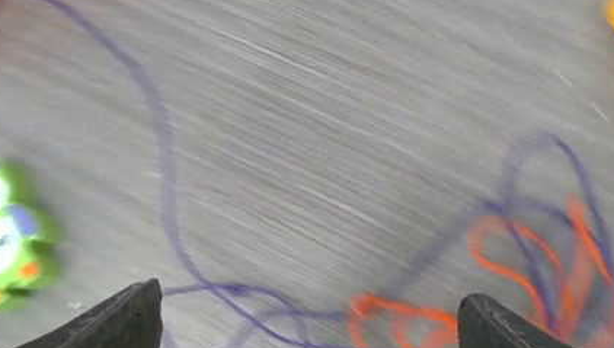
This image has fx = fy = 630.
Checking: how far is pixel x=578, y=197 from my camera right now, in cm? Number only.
26.9
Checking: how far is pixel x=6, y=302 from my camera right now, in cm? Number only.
31.3
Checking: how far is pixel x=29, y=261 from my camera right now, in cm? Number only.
30.9
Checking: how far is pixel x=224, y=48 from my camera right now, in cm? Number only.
32.8
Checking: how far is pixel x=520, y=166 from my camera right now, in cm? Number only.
27.8
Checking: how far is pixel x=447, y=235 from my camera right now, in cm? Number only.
27.9
